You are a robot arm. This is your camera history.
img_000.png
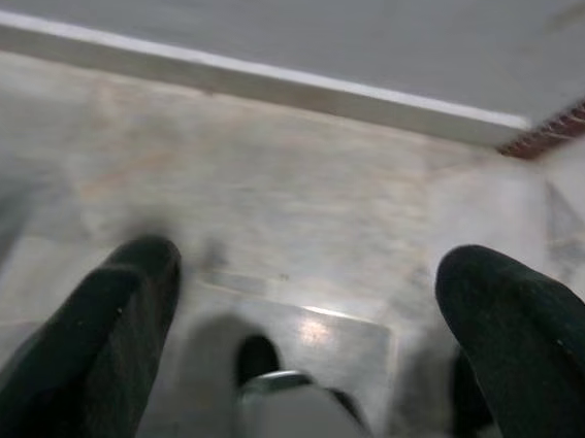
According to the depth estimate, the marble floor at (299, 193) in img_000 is 690 millimeters from the camera.
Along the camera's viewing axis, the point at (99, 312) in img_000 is 64 millimeters out.
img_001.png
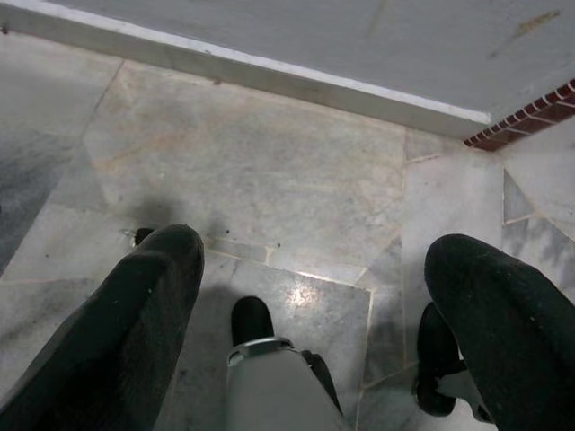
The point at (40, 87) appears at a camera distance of 663 millimeters.
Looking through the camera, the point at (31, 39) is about 672 millimeters away.
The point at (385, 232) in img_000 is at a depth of 693 millimeters.
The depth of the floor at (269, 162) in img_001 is 688 millimeters.
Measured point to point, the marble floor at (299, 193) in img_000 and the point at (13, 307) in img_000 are 476 millimeters apart.
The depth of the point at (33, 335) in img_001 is 622 millimeters.
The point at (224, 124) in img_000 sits 697 millimeters from the camera.
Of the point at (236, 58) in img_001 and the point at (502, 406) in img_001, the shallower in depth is the point at (502, 406) in img_001.
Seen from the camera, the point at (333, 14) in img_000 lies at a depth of 508 millimeters.
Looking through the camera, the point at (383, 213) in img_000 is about 698 millimeters away.
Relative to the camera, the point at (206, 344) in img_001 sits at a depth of 638 millimeters.
